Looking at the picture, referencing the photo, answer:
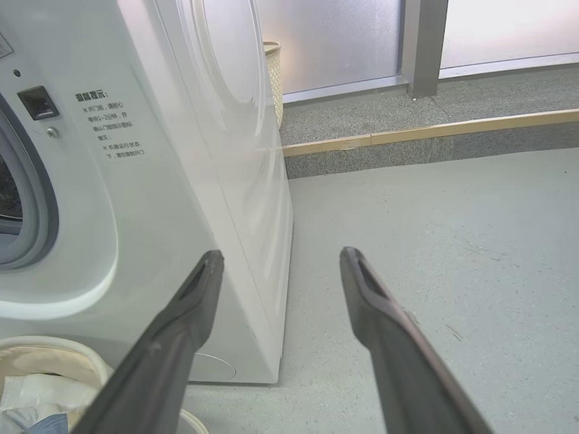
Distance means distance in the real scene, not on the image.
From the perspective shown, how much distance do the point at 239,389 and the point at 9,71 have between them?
1.599ft

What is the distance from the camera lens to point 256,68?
1.504ft

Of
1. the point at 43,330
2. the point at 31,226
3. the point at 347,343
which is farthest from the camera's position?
the point at 347,343

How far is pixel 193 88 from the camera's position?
0.234 metres

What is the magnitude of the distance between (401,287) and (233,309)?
392 millimetres

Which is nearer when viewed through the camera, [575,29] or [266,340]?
[266,340]

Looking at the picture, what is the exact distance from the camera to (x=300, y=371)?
19.23 inches

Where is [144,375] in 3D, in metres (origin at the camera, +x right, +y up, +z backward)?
(-0.030, -0.033, -0.061)

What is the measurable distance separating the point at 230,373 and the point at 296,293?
0.217 meters

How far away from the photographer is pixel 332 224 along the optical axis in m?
0.764

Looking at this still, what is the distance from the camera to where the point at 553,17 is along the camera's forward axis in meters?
0.914

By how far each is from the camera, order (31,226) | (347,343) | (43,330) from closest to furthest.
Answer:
1. (31,226)
2. (43,330)
3. (347,343)

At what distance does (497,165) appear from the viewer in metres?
0.848

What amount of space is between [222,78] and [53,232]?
232mm

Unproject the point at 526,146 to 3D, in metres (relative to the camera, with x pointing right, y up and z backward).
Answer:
(0.683, 0.203, -0.856)

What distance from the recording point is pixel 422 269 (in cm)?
62.0

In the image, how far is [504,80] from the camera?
99.5 cm

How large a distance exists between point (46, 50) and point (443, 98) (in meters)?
1.058

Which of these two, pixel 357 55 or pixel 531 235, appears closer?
pixel 531 235

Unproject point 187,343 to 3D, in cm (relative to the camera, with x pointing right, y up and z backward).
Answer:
(-2.6, -3.2, -7.4)

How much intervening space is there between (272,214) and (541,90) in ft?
3.153

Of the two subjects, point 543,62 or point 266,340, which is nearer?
point 266,340

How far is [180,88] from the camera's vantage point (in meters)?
0.212
